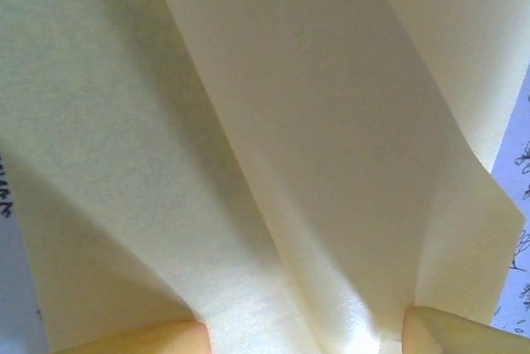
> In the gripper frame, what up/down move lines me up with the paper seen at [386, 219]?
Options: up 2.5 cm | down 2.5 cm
up 2.5 cm
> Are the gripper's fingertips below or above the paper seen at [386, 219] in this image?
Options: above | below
below
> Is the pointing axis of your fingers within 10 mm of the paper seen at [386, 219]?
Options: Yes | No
No
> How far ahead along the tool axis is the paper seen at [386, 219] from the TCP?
0.8 cm
